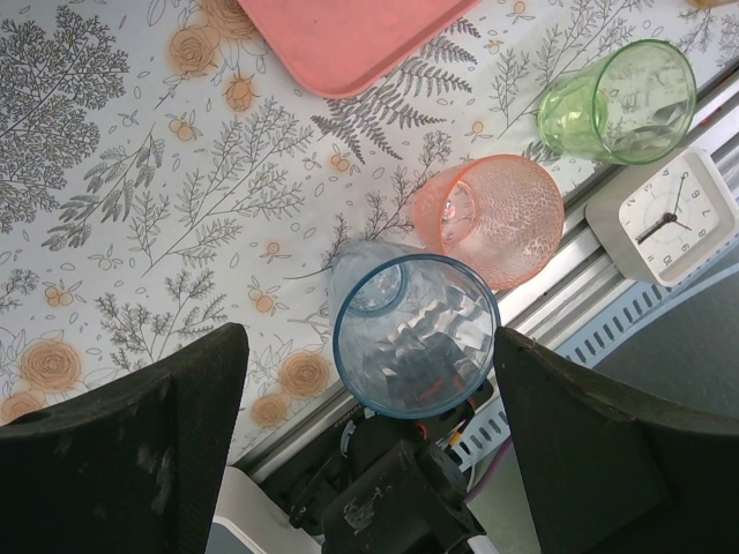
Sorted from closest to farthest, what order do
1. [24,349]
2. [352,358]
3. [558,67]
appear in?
[352,358] < [24,349] < [558,67]

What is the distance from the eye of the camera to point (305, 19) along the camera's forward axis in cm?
30.0

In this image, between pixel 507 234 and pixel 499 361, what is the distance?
188mm

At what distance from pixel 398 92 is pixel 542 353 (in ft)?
0.86

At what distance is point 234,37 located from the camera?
0.976ft

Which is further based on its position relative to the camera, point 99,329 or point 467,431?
point 467,431

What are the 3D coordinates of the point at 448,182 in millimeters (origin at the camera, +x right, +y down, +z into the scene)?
(47, -53, 252)

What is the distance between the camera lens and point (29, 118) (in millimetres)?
287

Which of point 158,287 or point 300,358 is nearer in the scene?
point 158,287

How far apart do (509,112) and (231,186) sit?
214 mm

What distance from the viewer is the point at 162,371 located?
10.0 centimetres

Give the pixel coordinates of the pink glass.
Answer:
(490, 219)

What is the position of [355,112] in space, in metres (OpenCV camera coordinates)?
(-0.007, -0.118, 0.322)

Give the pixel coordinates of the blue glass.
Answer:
[416,335]

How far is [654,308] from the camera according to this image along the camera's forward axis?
0.40 meters

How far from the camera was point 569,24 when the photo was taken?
335 mm

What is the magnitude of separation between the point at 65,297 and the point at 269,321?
142mm

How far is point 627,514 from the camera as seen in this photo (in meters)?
0.07

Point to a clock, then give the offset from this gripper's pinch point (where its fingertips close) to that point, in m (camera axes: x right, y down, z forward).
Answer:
[667, 214], offset (0.235, -0.069, 0.200)

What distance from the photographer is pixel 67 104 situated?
289 millimetres
